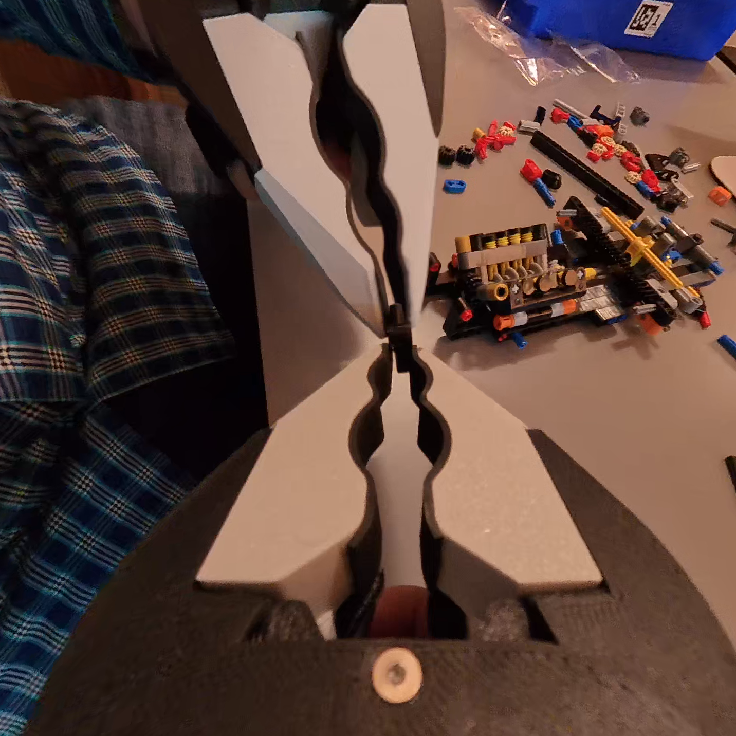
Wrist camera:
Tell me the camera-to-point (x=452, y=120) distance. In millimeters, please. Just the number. 324
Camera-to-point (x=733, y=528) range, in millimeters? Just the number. 176
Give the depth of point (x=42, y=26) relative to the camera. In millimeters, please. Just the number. 215
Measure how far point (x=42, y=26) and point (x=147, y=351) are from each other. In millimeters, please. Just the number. 156
